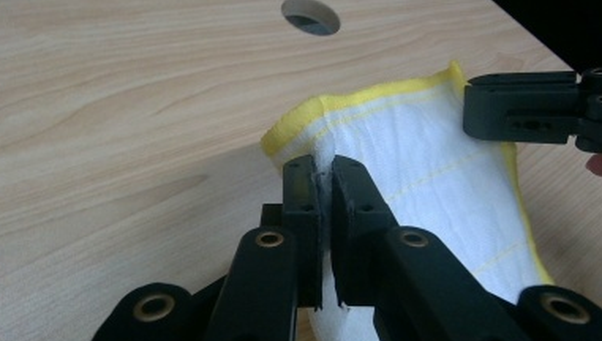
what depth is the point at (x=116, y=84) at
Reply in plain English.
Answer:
0.188 meters, roughly.
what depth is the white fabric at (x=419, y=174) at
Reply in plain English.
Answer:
0.148 meters, roughly.
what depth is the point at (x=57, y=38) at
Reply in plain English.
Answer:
0.194 meters, roughly.
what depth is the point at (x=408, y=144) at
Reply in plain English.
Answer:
0.146 meters, roughly.
